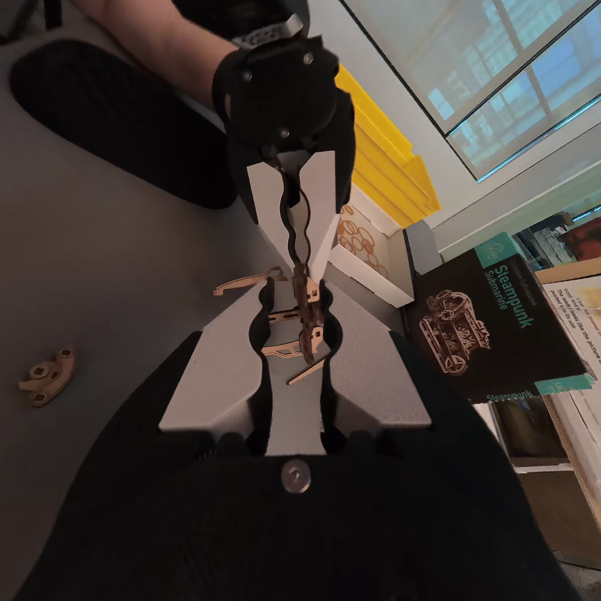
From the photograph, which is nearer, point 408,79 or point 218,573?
point 218,573

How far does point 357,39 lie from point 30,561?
2.95m

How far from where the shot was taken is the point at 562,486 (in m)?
1.78

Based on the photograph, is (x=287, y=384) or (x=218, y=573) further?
(x=287, y=384)

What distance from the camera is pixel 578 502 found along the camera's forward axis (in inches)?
66.69

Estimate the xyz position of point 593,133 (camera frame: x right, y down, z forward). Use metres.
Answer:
(2.687, -1.528, 2.312)

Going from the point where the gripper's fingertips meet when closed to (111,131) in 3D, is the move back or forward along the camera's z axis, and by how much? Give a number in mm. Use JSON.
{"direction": "forward", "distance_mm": 58}

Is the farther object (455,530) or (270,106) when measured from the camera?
(270,106)

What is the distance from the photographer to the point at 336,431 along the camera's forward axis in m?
0.24

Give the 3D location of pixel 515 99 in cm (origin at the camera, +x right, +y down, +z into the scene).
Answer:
(194.6, -182.4, 228.4)

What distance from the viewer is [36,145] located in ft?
0.61

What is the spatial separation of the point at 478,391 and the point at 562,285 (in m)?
0.20

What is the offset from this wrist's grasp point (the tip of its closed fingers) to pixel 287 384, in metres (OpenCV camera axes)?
(-0.011, 0.090, 0.079)

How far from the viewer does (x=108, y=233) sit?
0.19 m

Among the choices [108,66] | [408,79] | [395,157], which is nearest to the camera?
[108,66]

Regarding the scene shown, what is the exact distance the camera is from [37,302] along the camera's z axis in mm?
150

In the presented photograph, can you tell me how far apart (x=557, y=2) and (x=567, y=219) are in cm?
190.3

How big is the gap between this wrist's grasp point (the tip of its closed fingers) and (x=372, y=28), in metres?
2.88

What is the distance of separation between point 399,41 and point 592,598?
15.151ft

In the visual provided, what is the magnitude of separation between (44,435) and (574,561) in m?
2.95

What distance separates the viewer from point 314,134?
0.17 meters

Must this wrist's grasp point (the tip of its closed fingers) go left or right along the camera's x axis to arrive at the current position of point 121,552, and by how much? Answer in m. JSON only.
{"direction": "left", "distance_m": 0.028}

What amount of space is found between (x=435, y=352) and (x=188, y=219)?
0.35 meters

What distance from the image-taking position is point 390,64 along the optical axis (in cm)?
214.2

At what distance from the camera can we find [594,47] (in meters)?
2.00

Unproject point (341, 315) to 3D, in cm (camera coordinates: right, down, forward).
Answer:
(1.6, 0.6, 10.2)

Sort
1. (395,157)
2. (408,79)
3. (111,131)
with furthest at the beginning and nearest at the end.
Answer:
(408,79), (395,157), (111,131)
